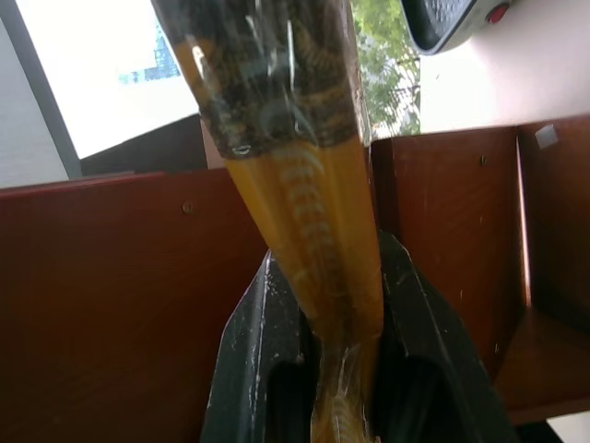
How much farther from the viewer is point column 472, row 26 than point column 345, row 309 (cm)? Answer in JSON.
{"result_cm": 29.1}
In this picture, how far from the camera is point column 535, row 254 (cm)? Answer in JSON.
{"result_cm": 33.9}
Hey, which is nearer the camera, point column 434, row 298 or point column 522, row 250? Answer in JSON.
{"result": "point column 434, row 298"}
Give me the depth of point column 304, row 336. Answer in cm. Answer in JSON.
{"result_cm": 6.0}
Find the distance between point column 345, row 409 and point column 434, row 298. Answer in cm. Answer in JSON.
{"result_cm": 2.7}
Could you tell me how far apart point column 304, row 336 and point column 472, row 26 really are (cm)? Answer in JSON.
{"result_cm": 39.9}
